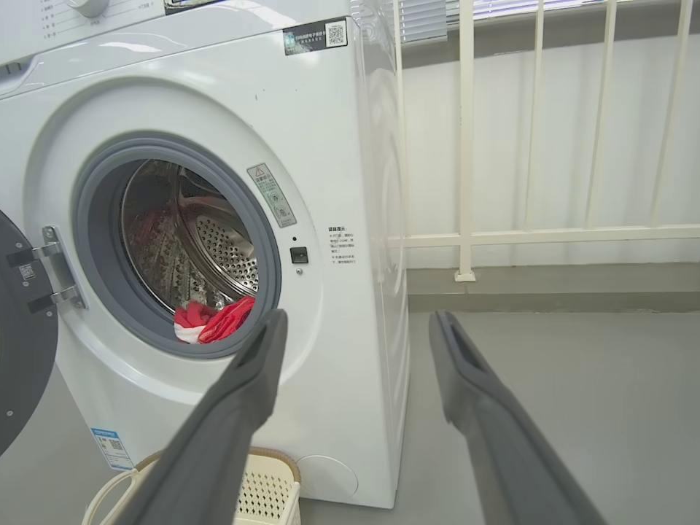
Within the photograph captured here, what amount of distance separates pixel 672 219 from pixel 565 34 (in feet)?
2.37

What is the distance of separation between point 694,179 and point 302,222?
145.7cm

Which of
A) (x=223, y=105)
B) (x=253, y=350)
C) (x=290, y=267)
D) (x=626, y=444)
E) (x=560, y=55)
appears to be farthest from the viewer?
(x=560, y=55)

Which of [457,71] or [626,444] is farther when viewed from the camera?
[457,71]

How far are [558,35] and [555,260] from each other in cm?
76.0

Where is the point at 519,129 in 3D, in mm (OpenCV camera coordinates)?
(572, -451, 1250)

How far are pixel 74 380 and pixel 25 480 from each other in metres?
0.37

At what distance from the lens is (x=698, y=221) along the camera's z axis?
4.085 feet

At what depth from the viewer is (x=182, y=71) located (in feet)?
1.36

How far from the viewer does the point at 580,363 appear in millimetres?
928

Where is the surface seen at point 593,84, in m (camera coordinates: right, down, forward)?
(0.768, -0.563, 1.159)

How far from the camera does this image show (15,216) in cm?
53.0

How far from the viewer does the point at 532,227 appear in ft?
4.35

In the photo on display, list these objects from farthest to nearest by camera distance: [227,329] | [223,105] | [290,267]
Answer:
[227,329]
[290,267]
[223,105]

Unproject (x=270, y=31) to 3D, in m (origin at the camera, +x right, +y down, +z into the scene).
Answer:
(-0.083, -0.239, 0.384)

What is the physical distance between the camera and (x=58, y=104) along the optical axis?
46.1 centimetres

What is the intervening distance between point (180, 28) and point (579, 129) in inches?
49.15

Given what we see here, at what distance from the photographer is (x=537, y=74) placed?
1.14 meters

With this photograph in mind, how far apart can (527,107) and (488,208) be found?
34.6 cm

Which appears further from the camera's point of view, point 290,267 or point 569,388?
point 569,388

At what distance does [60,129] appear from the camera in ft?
1.60

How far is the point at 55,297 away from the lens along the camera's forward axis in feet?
1.78

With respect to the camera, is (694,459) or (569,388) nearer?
(694,459)
